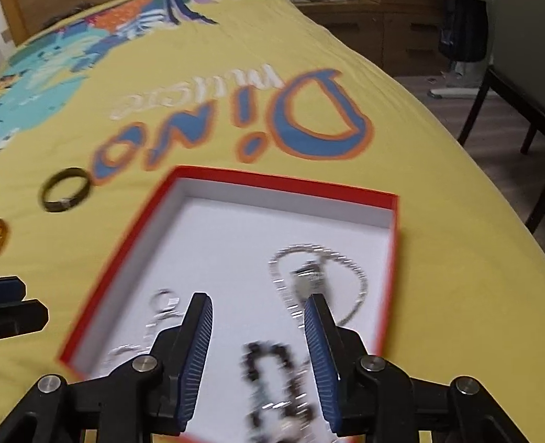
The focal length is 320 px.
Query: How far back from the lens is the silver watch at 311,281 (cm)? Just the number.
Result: 23.9
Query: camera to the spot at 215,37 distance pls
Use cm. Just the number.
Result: 71.5
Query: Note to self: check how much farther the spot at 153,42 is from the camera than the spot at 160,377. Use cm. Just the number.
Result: 68.6
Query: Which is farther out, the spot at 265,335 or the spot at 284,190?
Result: spot at 284,190
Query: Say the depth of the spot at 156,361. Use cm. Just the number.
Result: 7.4
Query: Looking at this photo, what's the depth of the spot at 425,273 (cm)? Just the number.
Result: 23.2
